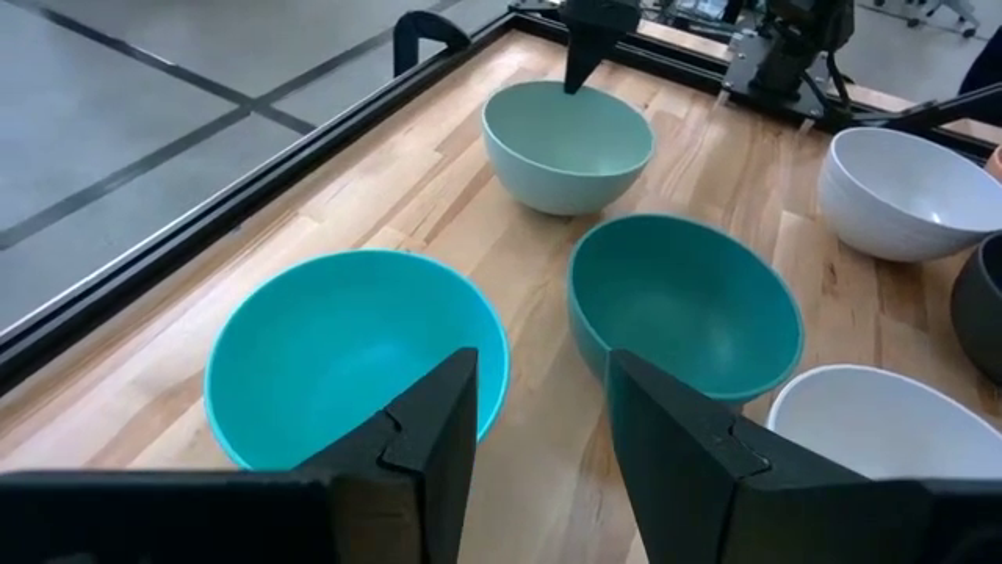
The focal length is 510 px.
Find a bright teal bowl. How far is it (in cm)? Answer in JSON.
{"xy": [353, 353], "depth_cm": 31.9}
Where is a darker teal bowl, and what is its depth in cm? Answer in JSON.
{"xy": [680, 306], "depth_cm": 37.9}
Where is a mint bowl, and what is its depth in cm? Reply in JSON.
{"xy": [567, 144], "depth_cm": 49.8}
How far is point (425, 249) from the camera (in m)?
0.418
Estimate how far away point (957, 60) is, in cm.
321.2
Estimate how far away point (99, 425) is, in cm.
29.2
